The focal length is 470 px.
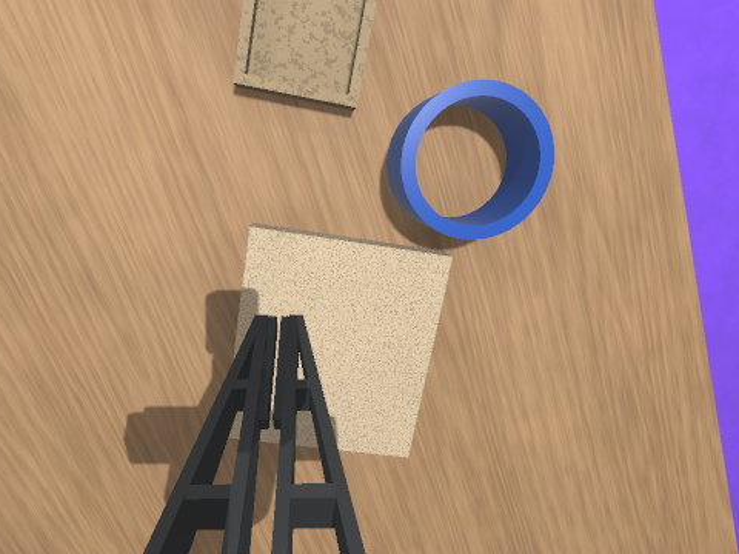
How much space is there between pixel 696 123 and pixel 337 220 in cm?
115.1

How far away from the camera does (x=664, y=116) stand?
13.78 inches

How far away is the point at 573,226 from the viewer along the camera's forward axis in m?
0.36

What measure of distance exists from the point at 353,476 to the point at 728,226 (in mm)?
1236

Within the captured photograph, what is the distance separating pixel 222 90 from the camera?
30.1cm

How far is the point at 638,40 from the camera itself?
33.5 centimetres

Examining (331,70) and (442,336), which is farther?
(442,336)

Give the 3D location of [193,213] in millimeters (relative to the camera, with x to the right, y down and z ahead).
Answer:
(-124, -44, 316)

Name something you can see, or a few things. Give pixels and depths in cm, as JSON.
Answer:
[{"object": "box", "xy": [350, 328], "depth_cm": 32.9}, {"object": "tray", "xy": [305, 48], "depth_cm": 30.1}]

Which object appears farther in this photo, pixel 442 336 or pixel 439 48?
pixel 442 336

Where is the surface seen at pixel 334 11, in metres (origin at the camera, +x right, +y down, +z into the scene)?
(-0.023, -0.169, 0.298)

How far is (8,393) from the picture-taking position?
326 millimetres

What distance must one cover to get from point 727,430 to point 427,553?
1.32 m

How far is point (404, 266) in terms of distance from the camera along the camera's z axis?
32.4 cm

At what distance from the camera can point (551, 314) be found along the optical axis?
374mm

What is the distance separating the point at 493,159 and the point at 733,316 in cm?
126.1

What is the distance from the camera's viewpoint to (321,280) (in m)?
0.32
